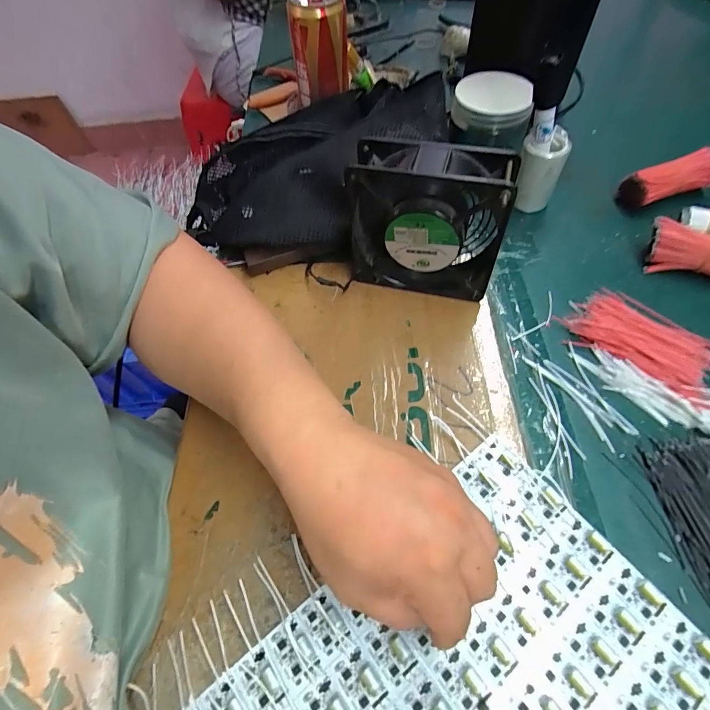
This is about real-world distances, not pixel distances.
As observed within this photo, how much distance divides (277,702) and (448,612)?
5.03 inches

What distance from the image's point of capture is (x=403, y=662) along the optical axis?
0.23 m

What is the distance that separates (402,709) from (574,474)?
182mm

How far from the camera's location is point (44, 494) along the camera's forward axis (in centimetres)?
19.9

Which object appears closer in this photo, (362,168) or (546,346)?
(362,168)

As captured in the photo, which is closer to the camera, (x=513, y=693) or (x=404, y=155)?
(x=513, y=693)

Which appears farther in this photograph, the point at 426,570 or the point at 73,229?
the point at 73,229

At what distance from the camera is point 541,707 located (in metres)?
0.21

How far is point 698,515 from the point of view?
254 millimetres

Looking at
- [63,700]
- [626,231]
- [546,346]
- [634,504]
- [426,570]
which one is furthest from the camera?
[626,231]

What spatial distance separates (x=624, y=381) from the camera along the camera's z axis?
0.31m

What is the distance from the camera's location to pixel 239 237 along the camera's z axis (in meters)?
0.38

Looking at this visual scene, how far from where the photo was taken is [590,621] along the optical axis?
0.762 ft

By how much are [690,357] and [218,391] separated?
1.142 feet

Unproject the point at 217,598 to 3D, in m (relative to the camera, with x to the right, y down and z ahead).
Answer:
(-0.089, 0.157, 0.254)

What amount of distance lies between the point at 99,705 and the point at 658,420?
38.2 centimetres

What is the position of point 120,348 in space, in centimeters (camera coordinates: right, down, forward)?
(-17.1, -0.4, 28.6)

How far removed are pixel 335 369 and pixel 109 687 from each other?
9.09 inches

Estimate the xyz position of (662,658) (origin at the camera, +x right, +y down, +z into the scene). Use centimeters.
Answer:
(17.3, 17.1, 22.2)

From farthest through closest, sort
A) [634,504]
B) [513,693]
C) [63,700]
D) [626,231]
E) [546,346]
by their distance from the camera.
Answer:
1. [626,231]
2. [546,346]
3. [634,504]
4. [513,693]
5. [63,700]

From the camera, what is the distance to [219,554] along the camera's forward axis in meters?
0.27

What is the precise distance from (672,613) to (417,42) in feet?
2.35

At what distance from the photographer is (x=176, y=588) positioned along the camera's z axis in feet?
0.84
